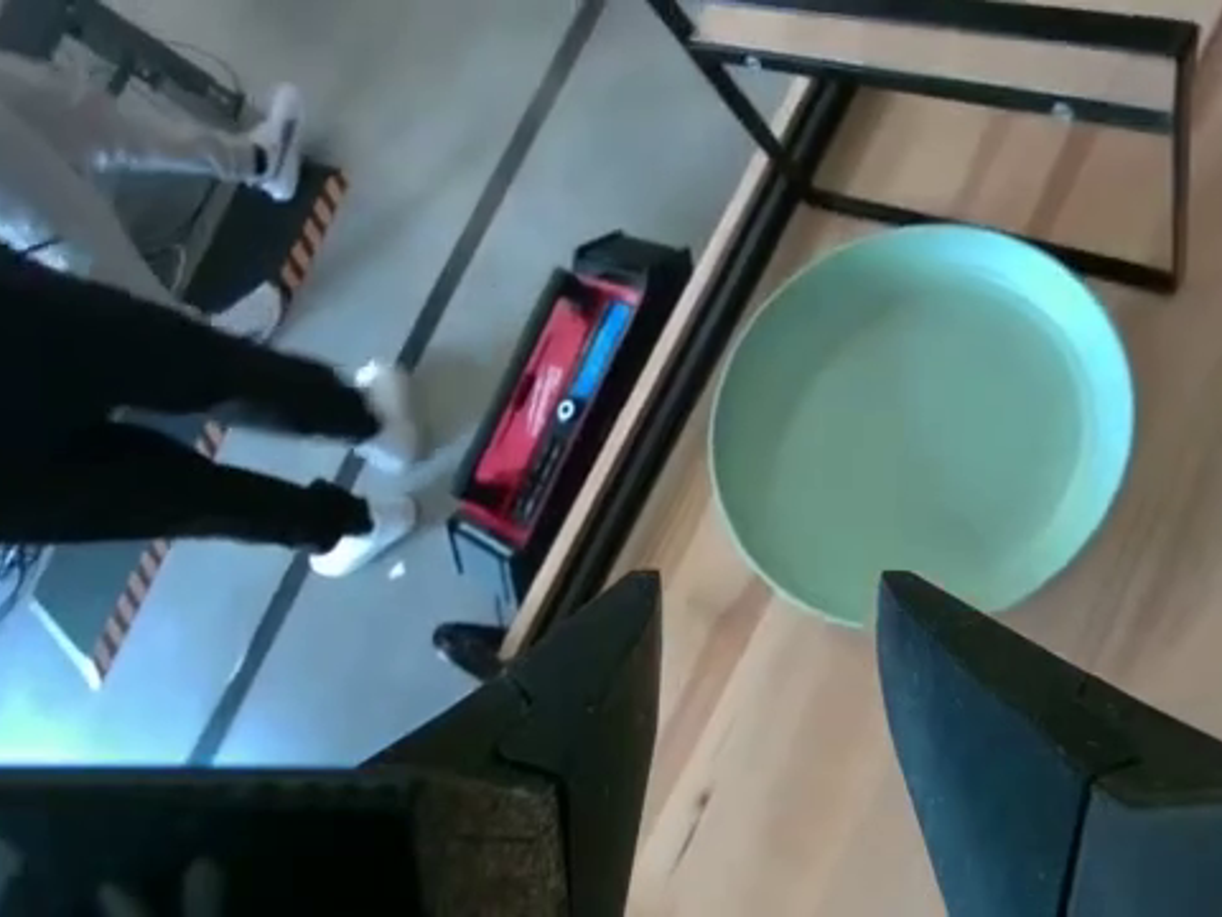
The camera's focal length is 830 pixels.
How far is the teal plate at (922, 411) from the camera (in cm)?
38.7
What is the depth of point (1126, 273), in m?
0.385
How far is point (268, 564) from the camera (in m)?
1.989
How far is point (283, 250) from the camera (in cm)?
231.3
